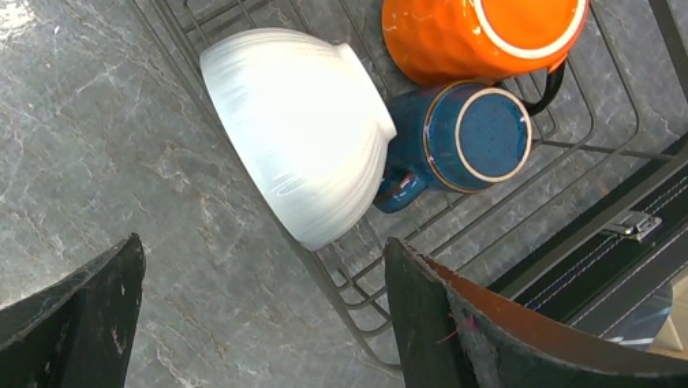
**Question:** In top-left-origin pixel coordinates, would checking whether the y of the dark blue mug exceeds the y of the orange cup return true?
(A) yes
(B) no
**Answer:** (A) yes

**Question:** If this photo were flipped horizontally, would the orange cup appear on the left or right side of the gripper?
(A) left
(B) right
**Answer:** (A) left

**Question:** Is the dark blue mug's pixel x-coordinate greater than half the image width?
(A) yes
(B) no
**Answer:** (A) yes

